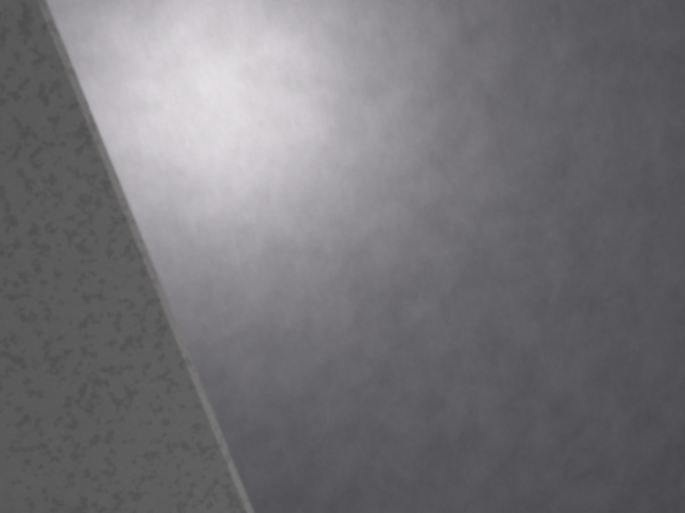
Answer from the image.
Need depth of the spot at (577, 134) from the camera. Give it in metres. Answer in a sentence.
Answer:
The spot at (577, 134) sits about 1.38 m away.
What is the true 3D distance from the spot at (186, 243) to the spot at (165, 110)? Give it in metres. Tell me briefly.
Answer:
Looks like 0.17 m.
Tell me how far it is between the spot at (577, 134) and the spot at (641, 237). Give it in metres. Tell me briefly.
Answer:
roughly 0.25 m
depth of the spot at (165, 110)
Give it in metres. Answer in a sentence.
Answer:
It's roughly 1.06 m from the lens.
